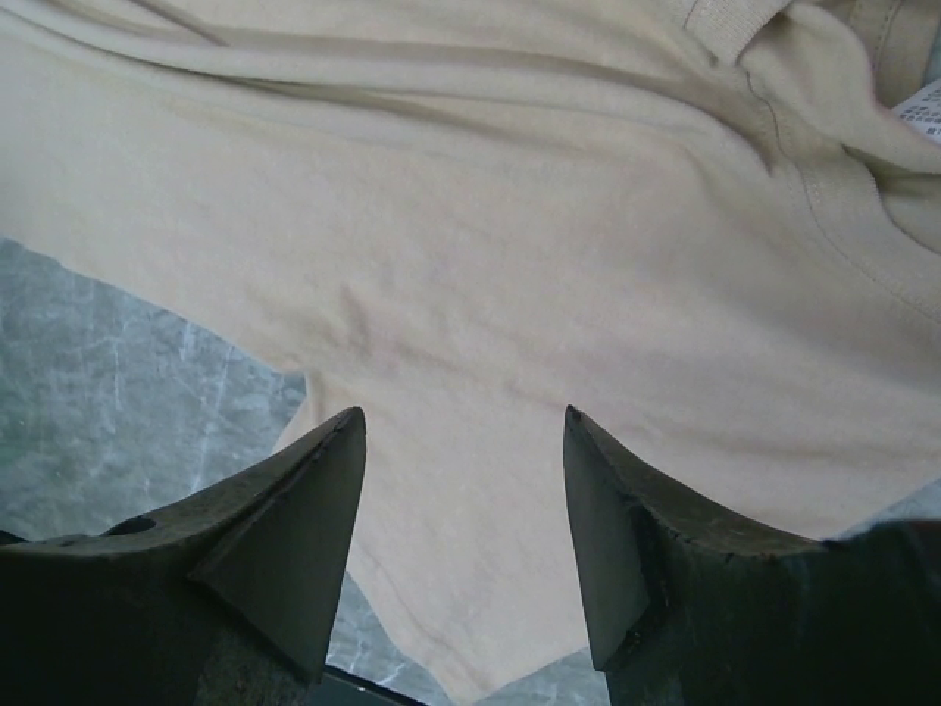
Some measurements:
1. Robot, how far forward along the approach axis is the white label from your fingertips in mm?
69
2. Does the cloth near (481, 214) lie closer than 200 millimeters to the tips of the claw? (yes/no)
Yes.
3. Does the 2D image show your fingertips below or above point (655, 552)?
Above.
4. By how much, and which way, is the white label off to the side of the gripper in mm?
right 123
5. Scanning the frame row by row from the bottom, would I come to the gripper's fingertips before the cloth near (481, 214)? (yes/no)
Yes.
